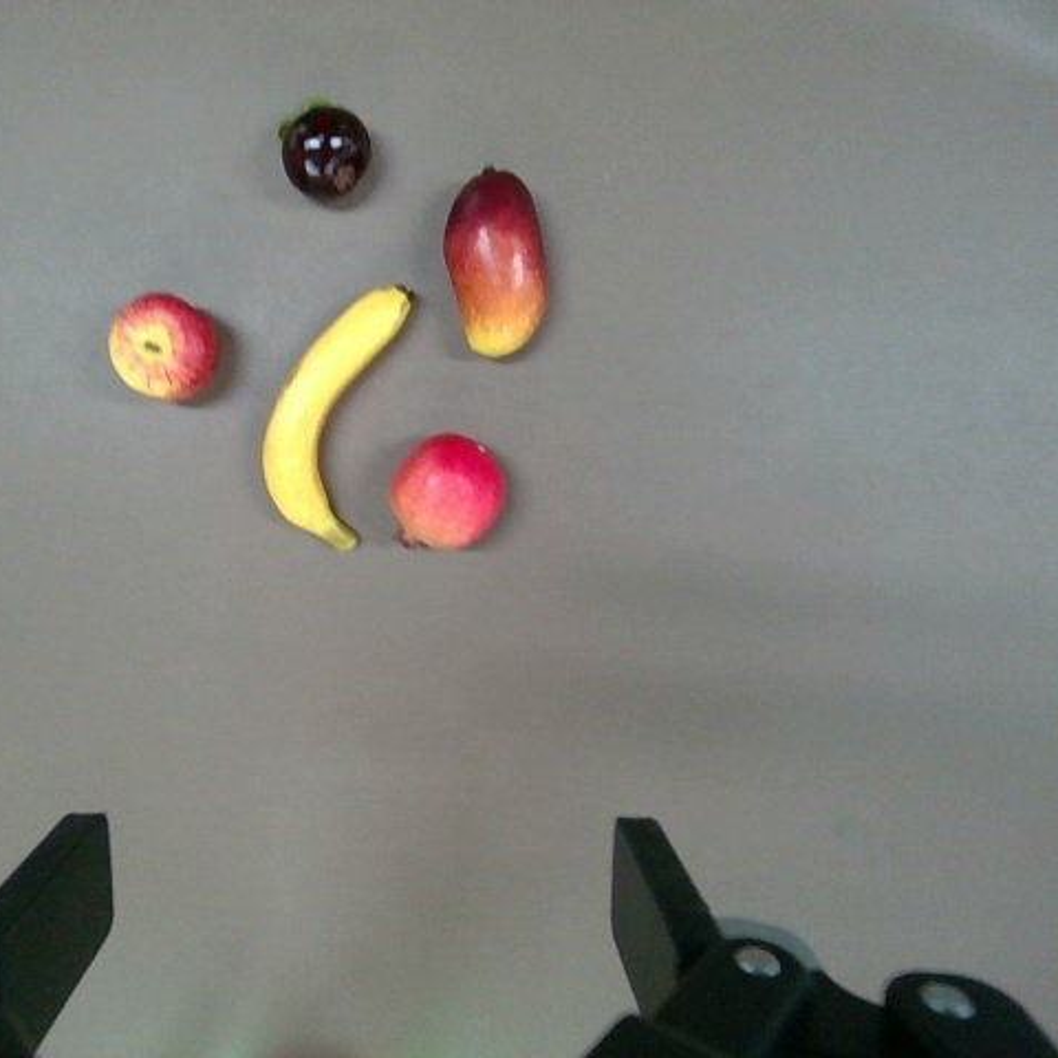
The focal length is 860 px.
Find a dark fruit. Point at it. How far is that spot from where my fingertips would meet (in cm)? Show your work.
Where the fingertips would meet: at (361, 861), depth ≈ 16.4 cm
Dark fruit: at (327, 153), depth ≈ 56.1 cm
Ahead = object depth - fingertip depth = 56.1 - 16.4 = 39.7 cm
Right of the fingertips ≈ -4.7 cm
Down from the fingertips ≈ -31.6 cm
Total distance = √(ahead² + right² + down²) = √(39.7² + (-4.7)² + (-31.6)²) = 51.0 cm
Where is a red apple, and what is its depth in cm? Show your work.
Pixel: (166, 347)
Edge pixels: (113, 322), (214, 373)
Apparent size = √((214 - 113)² + (373 - 322)²) = 113 px
Actual size ≈ 7.2 cm
Distance from the camera = focal length · actual size / apparent size = 860 · 7.2 / 113 = 54.8 cm
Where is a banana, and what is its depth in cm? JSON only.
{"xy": [351, 342], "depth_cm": 58.6}
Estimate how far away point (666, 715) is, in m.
0.650
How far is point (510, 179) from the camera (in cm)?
56.5
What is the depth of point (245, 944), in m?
0.687
